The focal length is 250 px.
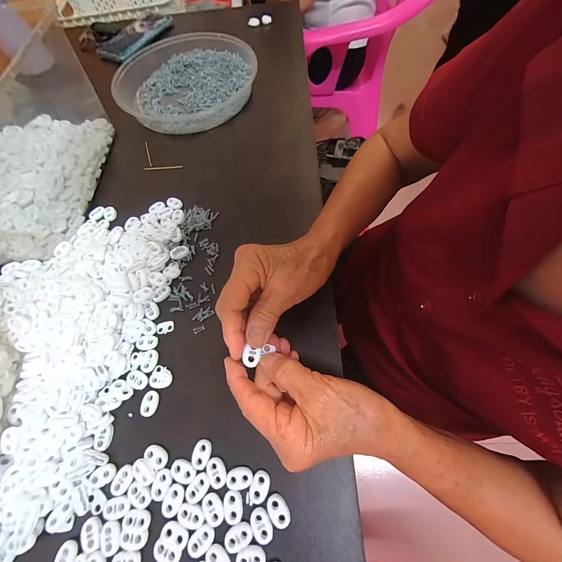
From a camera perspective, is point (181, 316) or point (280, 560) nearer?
point (280, 560)

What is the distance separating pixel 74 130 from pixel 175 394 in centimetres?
43.4

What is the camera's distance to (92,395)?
0.24m

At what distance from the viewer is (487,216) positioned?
18.1cm

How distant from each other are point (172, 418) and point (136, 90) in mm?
539

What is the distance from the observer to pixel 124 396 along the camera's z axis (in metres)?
0.25

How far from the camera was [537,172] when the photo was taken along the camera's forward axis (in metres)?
0.15

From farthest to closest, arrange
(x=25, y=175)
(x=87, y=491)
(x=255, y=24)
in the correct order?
(x=255, y=24), (x=25, y=175), (x=87, y=491)

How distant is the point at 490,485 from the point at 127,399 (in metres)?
0.32

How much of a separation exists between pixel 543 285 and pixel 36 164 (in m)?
0.57

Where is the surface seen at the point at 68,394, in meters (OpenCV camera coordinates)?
(-0.197, 0.105, 0.234)

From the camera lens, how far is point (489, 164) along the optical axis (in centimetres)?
17.6

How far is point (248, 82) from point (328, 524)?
57.4cm

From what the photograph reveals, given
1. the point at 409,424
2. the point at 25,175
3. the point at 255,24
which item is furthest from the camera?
the point at 255,24

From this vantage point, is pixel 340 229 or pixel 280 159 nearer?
pixel 340 229

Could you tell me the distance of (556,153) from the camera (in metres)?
0.14

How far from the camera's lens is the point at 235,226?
1.078 ft

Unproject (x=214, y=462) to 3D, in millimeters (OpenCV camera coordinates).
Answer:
(-58, 159, 221)

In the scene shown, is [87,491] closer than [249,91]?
Yes

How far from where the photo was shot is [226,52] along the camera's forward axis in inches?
17.69

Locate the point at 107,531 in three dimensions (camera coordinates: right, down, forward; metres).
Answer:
(-0.142, 0.205, 0.206)

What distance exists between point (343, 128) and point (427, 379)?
63.79 inches

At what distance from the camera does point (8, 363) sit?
235 mm
